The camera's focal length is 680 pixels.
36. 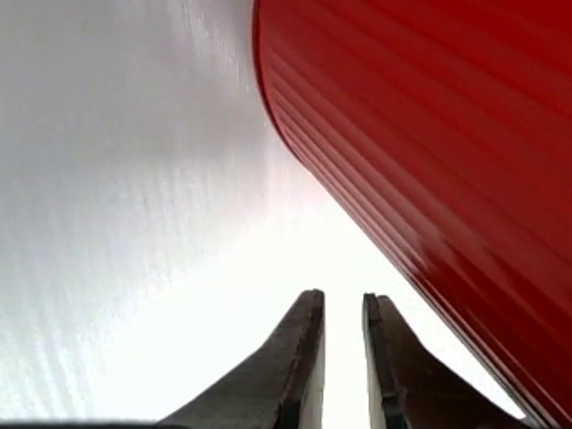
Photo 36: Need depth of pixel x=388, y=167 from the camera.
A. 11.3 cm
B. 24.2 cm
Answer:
A
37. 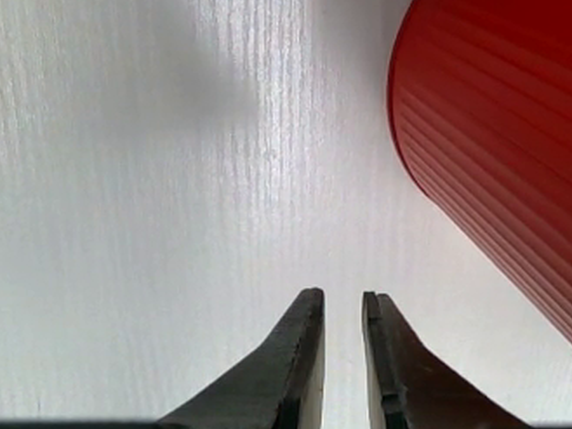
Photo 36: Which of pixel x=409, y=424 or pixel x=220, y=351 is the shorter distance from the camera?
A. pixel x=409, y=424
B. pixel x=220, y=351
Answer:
A
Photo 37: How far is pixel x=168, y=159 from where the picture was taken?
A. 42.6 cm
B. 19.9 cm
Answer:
B
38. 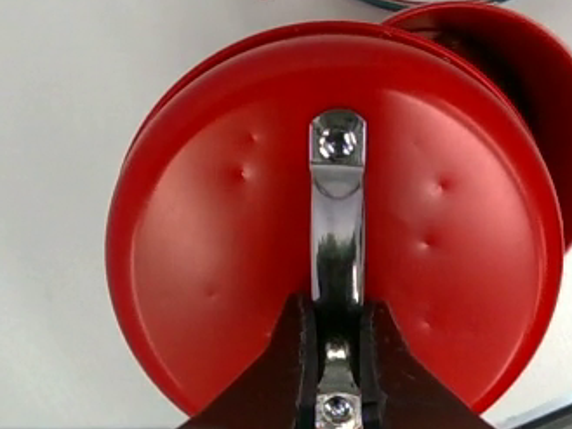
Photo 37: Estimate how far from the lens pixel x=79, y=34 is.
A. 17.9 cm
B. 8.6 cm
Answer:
A
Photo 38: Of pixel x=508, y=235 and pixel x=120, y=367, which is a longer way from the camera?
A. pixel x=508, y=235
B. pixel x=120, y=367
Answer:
B
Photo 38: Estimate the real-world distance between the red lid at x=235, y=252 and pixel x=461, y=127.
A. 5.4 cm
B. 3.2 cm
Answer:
A
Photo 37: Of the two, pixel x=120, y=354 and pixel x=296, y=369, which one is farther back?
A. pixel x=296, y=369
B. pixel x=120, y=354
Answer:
B
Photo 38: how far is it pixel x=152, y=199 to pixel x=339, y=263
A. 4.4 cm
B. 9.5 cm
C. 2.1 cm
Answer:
A
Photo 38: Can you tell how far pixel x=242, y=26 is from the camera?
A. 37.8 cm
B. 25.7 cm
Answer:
A
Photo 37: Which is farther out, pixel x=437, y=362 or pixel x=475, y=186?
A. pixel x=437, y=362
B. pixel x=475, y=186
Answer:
B
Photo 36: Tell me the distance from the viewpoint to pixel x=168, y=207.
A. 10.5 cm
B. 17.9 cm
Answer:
B
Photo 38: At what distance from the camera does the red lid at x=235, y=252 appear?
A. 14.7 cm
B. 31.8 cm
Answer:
A
